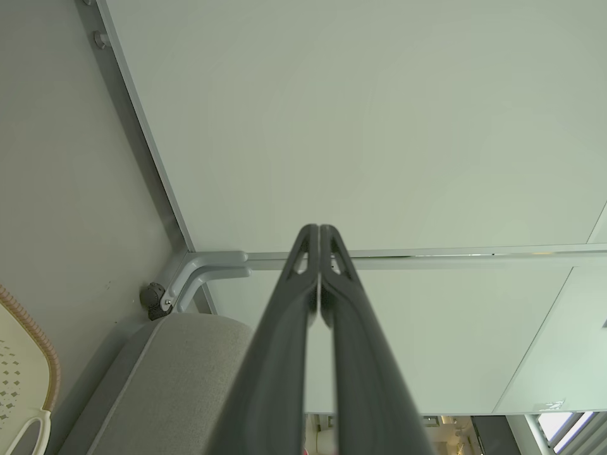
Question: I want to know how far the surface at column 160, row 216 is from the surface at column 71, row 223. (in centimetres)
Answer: About 30.3 centimetres, straight-line.

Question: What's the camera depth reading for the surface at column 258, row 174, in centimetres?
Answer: Looks like 78.7 centimetres.

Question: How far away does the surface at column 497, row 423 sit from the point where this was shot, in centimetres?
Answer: Roughly 373.9 centimetres.

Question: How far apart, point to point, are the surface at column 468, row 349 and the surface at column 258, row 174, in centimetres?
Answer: Approximately 99.7 centimetres.

